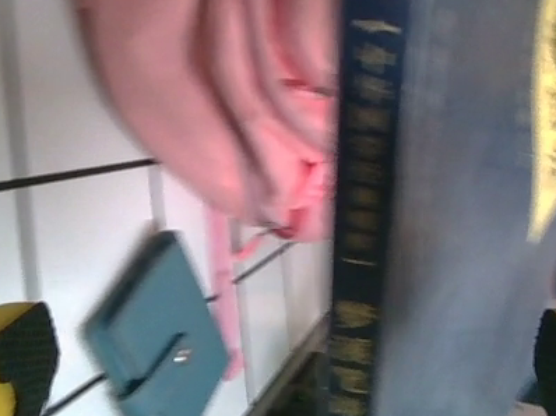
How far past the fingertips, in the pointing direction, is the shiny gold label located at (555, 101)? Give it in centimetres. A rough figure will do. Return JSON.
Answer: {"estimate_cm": 6}
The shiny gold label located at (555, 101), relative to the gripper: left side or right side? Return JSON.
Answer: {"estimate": "right"}
